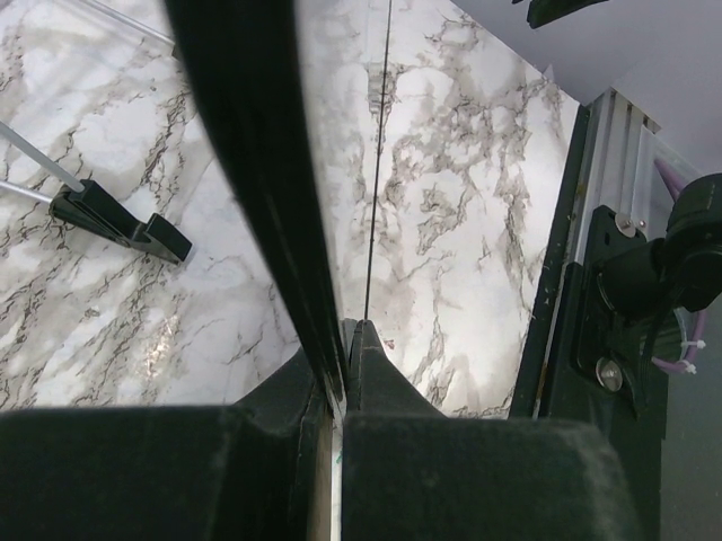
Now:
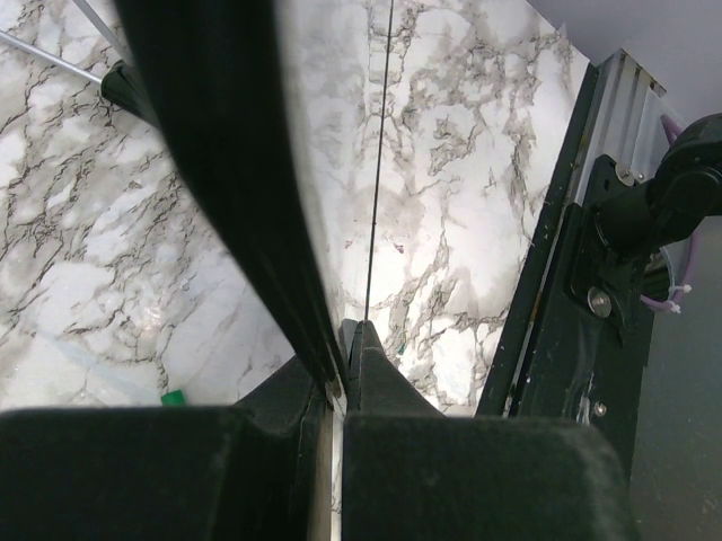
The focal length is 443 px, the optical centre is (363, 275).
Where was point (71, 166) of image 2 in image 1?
[19, 301]
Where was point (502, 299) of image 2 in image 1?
[504, 385]
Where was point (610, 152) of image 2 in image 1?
[608, 202]
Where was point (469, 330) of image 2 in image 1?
hidden
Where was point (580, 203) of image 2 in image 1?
[581, 262]
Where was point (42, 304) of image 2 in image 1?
out of view
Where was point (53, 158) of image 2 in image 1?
[0, 293]
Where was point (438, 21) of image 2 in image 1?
[419, 82]
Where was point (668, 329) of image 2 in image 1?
[684, 394]
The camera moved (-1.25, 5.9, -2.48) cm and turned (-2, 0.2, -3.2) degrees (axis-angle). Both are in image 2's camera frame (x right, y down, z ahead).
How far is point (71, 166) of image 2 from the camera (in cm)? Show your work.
In image 1: (19, 301)
Lens distortion: small
Corrected for the turn = (19, 301) rotated by (2, -0.2, 3.2) degrees = (16, 266)
Shift in y = 266 - 166 = 100 px
Pixels from centre = 266 - 275 = -9 px
Depth = (focal length * move down - pixels from centre * move ahead) / shift = (443 * 5.9 - (-9) * (-2.48)) / 100 = (2613.7 - 22.32) / 100 = 2591.38 / 100 = 25.9 cm
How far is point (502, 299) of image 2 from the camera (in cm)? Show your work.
In image 1: (504, 385)
Lens distortion: small
Corrected for the turn = (504, 385) rotated by (2, -0.2, 3.2) degrees = (495, 376)
Shift in y = 376 - 299 = 77 px
Pixels from centre = 376 - 275 = 101 px
Depth = (focal length * move down - pixels from centre * move ahead) / shift = (443 * 5.9 - 101 * (-2.48)) / 77 = (2613.7 - (-250.48)) / 77 = 2864.18 / 77 = 37.2 cm
